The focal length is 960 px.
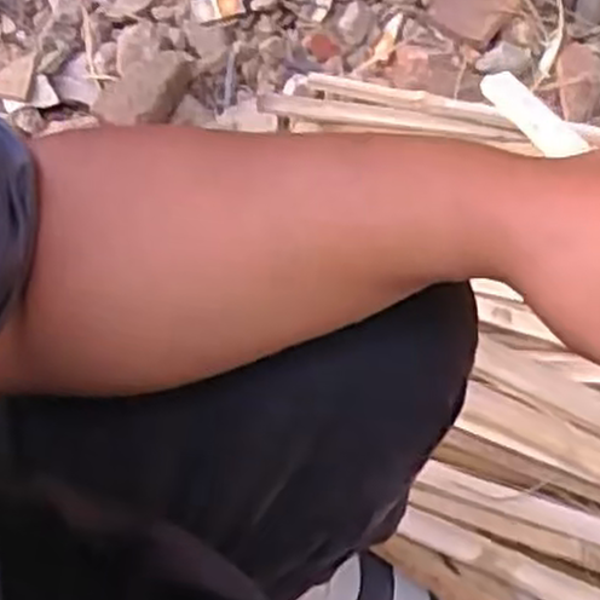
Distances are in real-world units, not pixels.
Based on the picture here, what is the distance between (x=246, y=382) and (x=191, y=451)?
0.043 meters

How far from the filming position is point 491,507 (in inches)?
30.51

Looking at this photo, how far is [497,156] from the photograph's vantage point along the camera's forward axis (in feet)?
1.226

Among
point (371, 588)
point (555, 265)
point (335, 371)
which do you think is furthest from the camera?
point (371, 588)

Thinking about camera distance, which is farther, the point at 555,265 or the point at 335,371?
the point at 335,371

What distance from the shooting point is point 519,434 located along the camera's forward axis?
0.782m

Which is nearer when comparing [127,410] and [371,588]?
[127,410]

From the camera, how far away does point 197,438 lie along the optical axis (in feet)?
1.457

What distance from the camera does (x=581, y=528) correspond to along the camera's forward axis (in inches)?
30.14

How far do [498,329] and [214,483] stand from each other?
43.9cm

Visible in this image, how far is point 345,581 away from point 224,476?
12.75 inches

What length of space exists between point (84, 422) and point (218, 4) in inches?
29.01

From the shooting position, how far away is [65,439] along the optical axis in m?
0.442

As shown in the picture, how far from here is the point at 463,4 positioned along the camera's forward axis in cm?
103.3

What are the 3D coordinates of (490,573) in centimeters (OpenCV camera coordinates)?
(14.8, 21.2, 74.2)

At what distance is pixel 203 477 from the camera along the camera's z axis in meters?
0.452

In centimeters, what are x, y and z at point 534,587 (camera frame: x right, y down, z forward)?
(18.0, 22.0, 73.2)

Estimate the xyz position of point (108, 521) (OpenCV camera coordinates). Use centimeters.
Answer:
(-7.0, 8.2, 36.1)

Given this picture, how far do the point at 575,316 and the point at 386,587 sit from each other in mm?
453

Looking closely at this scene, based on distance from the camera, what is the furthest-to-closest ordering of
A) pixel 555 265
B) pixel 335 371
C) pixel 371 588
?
pixel 371 588 > pixel 335 371 > pixel 555 265

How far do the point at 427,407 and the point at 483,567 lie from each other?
0.348 meters

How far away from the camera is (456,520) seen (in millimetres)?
759
